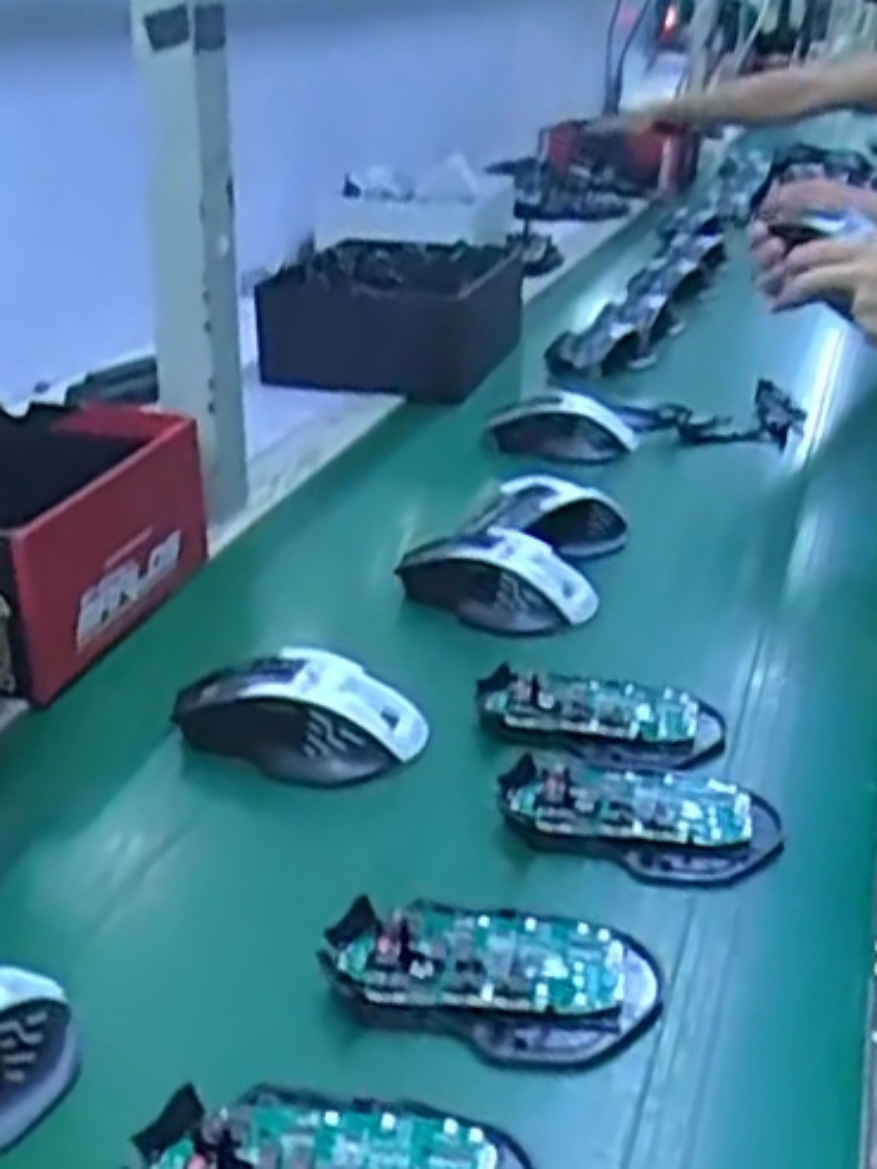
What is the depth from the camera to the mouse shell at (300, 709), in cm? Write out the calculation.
Opposite edges: (190, 685), (416, 759)
True span parallel to the image plane ≈ 10.9 cm
Apparent span = √((416 − 190)² + (759 − 685)²) = 238 px
Focal length ≈ 1330 px
Distance = focal length × true span / apparent span = 1330 × 10.9 / 238 = 60.9 cm
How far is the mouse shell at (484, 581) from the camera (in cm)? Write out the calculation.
Opposite edges: (421, 545), (590, 620)
True span parallel to the image plane ≈ 10.5 cm
Apparent span = √((590 − 421)² + (620 − 545)²) = 185 px
Distance = focal length × true span / apparent span = 1330 × 10.5 / 185 = 75.5 cm
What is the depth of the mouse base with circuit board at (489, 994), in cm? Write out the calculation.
Opposite edges: (319, 964), (662, 1007)
True span parallel to the image plane ≈ 12.3 cm
Apparent span = √((662 − 319)² + (1007 − 964)²) = 346 px
Distance = focal length × true span / apparent span = 1330 × 12.3 / 346 = 47.3 cm
